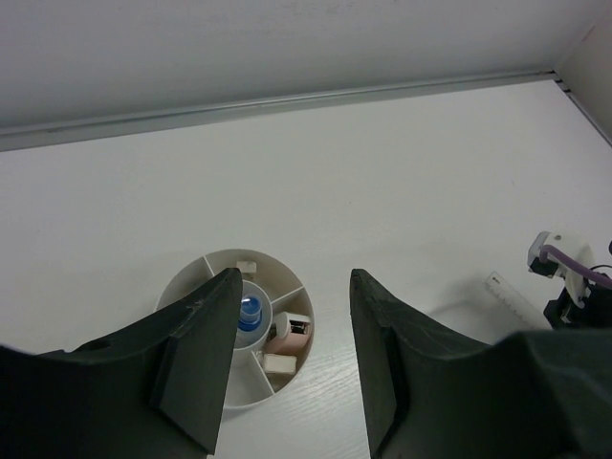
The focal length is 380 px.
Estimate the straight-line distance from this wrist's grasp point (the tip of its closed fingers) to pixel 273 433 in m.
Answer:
0.302

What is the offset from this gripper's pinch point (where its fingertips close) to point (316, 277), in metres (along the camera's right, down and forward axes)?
(0.016, 0.038, 0.324)

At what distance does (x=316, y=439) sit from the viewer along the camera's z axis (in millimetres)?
387

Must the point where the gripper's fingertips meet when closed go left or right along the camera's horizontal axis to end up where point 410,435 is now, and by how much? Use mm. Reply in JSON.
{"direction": "right", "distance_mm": 25}

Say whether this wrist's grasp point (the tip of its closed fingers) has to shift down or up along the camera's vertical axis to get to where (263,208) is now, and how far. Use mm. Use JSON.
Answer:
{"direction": "up", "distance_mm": 51}

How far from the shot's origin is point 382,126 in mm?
625

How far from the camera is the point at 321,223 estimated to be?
0.513 metres

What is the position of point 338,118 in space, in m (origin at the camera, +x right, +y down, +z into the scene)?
(0.048, -0.192, 0.617)

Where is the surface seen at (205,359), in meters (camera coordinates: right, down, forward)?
(-0.028, 0.033, 0.099)

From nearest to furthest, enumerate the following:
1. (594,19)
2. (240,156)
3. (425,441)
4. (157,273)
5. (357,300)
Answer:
(425,441) → (357,300) → (157,273) → (240,156) → (594,19)

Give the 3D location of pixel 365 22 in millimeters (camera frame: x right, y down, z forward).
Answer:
(90, -336, 587)

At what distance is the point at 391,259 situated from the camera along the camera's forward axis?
1.659 ft

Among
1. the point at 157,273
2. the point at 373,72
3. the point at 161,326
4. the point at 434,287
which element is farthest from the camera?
the point at 373,72

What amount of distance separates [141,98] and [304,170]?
10.76 inches

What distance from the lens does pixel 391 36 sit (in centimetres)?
63.0

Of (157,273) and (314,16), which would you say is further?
(314,16)

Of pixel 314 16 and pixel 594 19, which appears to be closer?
pixel 314 16

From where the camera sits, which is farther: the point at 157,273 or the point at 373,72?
the point at 373,72

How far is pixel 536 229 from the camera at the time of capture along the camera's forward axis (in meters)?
0.581

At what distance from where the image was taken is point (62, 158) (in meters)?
0.490

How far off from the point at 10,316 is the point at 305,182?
1.250 feet

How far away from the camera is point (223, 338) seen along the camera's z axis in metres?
0.119

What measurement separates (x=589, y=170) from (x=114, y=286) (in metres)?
0.795

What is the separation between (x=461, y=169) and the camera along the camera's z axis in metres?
0.612

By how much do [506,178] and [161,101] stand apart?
57.4cm

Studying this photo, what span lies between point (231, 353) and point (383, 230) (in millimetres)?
419

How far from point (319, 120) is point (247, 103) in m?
0.123
